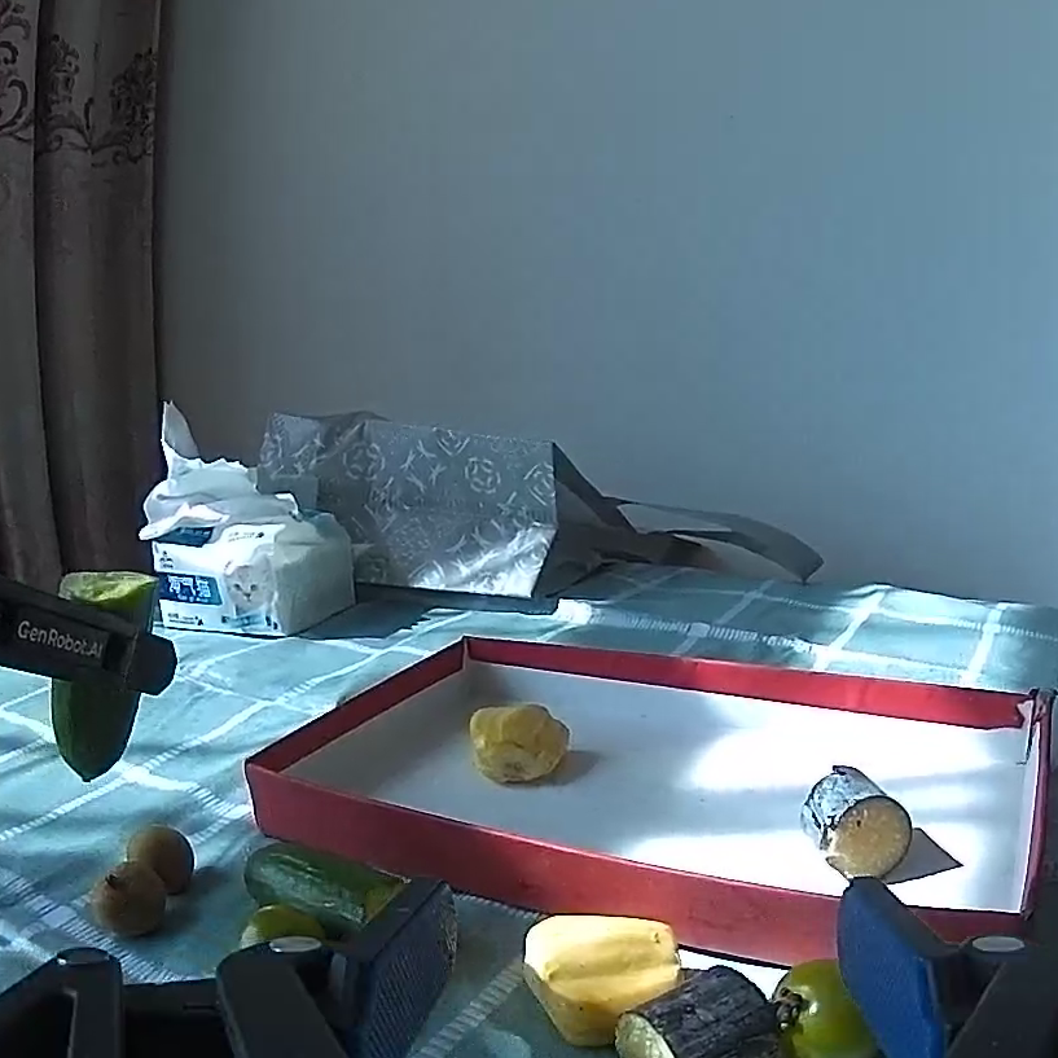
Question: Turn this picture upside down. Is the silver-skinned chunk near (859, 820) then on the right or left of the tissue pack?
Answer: left

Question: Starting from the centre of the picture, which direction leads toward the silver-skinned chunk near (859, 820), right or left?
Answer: right

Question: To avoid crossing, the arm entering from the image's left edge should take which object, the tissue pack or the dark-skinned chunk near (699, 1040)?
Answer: the tissue pack

